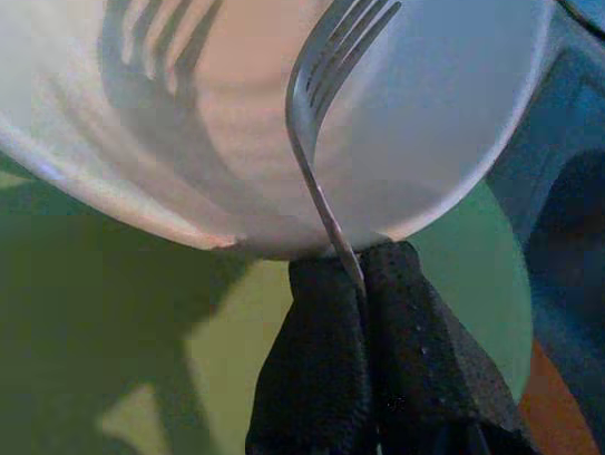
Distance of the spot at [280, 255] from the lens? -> 8.4 centimeters
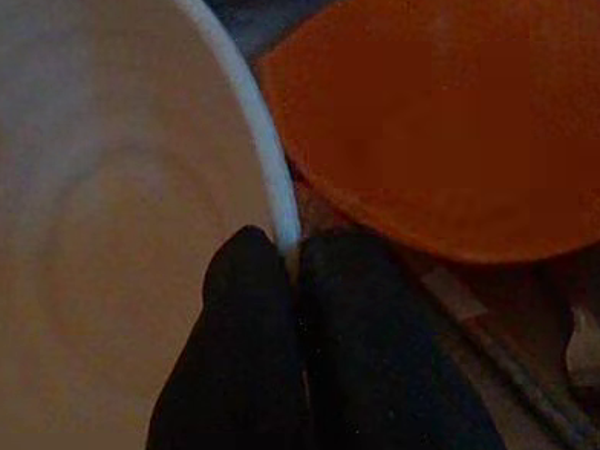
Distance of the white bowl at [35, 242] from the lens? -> 17.0 centimeters
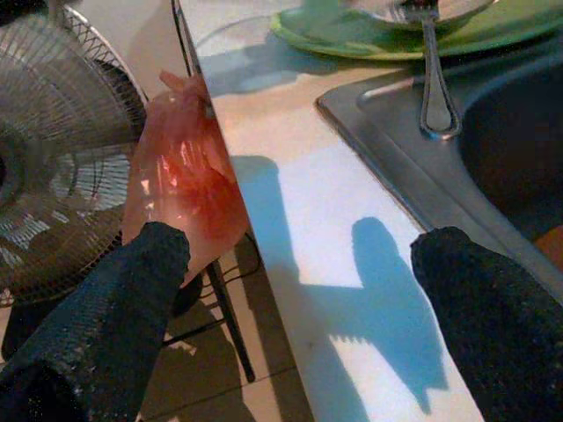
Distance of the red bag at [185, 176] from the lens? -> 47.1 centimeters
